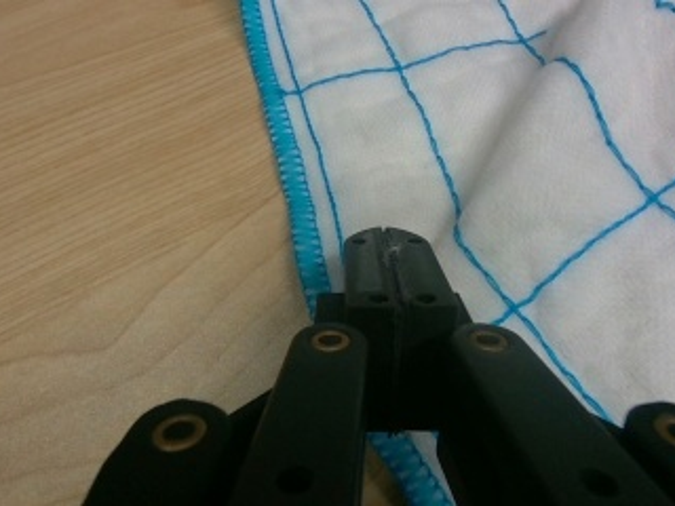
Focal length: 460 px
How far does point (306,456) lie from the point of view of this shot? (in cm) Number only. -> 5.1
Say the depth of point (465,289). (in cm) Number only. -> 11.3
Is the camera more than 5 cm away from point (262,378)? Answer yes or no. -> yes
how much further back is point (522,91) compared to point (536,247)
(in cm) Number only. -> 2.7
Tell me the distance between the camera and point (125,249). (in cm) Number only. -> 12.0
